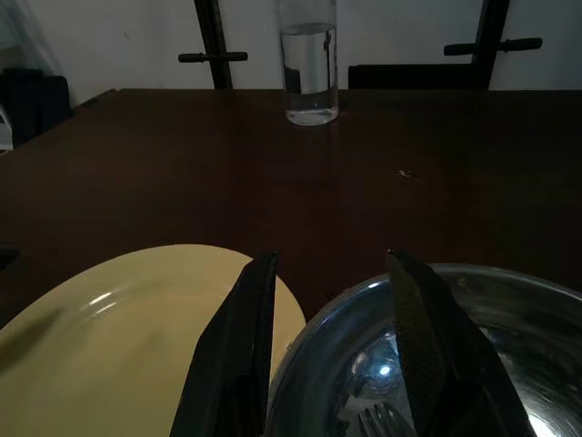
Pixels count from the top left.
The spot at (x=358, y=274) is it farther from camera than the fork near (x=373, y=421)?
Yep.
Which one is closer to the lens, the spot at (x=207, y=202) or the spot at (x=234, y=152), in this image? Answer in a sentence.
Checking the spot at (x=207, y=202) against the spot at (x=234, y=152), the one with less depth is the spot at (x=207, y=202).
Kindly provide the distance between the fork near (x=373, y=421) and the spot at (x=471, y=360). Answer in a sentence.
The segment joining the fork near (x=373, y=421) and the spot at (x=471, y=360) has a length of 4.4 in.
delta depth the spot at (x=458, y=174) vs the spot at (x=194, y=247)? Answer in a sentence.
From the viewpoint, the spot at (x=458, y=174) is farther than the spot at (x=194, y=247) by approximately 2.9 in.
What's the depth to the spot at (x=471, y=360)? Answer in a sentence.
The estimated depth of the spot at (x=471, y=360) from the camera is 2.7 in.
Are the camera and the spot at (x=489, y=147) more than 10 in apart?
Yep.
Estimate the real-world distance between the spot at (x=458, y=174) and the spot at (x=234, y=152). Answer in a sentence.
The estimated distance from the spot at (x=234, y=152) to the spot at (x=458, y=174) is 10.0 in.
